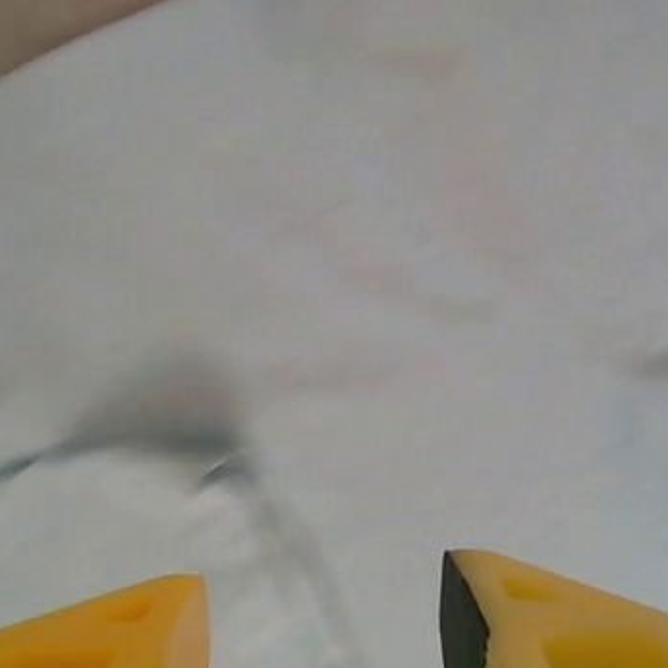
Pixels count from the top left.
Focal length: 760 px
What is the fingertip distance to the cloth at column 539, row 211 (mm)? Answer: Something like 158 millimetres.
